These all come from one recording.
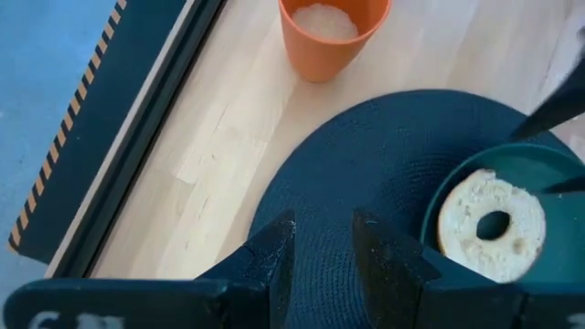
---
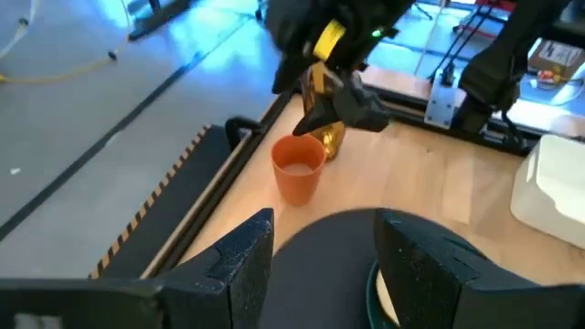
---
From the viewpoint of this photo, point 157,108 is 1.988 m away.
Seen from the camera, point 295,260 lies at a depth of 0.428 m.
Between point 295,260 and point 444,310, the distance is 0.381 m.
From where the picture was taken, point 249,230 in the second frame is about 0.085 m away.
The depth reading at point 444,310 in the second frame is 0.063 m.
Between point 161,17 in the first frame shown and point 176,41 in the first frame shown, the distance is 0.056 m.
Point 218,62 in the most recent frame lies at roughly 2.338 m from the camera.
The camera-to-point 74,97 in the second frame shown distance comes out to 2.053 m.
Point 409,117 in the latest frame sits 0.600 m from the camera.
